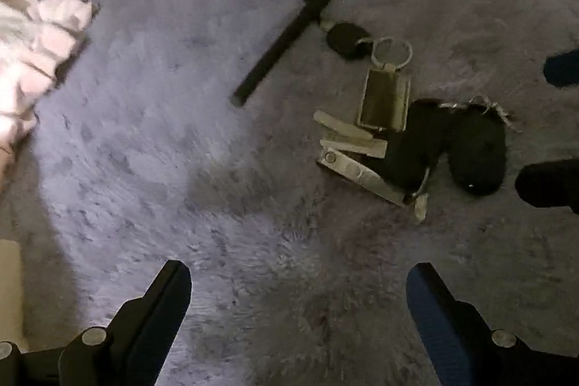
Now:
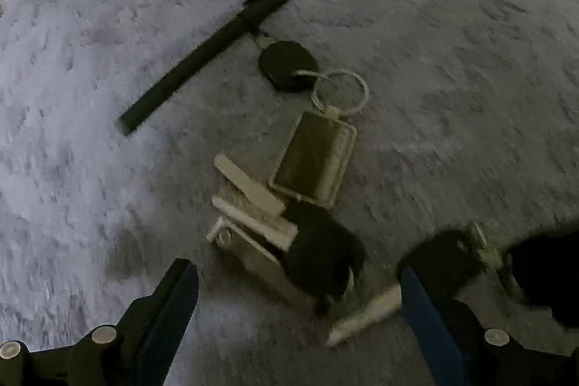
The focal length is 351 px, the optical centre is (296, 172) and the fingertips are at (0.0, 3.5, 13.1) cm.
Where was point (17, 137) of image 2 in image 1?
[141, 127]
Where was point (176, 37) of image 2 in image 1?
[259, 33]
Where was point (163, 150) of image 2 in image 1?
[271, 112]
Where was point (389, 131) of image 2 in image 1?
[433, 75]
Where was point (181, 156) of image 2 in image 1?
[286, 113]
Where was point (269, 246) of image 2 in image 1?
[368, 160]
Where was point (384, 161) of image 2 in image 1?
[433, 97]
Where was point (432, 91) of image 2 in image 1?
[459, 41]
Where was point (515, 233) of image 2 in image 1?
[543, 137]
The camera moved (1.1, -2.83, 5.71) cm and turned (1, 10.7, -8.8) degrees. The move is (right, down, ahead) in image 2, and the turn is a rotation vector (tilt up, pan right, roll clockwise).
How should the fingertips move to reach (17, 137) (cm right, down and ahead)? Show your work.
Same point in image 1: (141, 127)
Lens distortion: too large to triangulate
Depth ≈ 14.5 cm
Right of the camera ≈ -15.2 cm
Down from the camera ≈ -1.9 cm
Offset = (right, down, depth) − fingertips = (-15.2, -1.9, 14.5) − (0.0, 3.5, 13.1) = (-15.2, -5.4, 1.4) cm
Would the fingertips close on that exact spot? no
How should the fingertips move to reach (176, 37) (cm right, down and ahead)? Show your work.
Same point in image 1: (259, 33)
Lens distortion: too large to triangulate
Depth ≈ 17.6 cm
Right of the camera ≈ -6.7 cm
Down from the camera ≈ -7.5 cm
Offset = (right, down, depth) − fingertips = (-6.7, -7.5, 17.6) − (0.0, 3.5, 13.1) = (-6.7, -11.0, 4.5) cm
Would the fingertips close on that exact spot? no
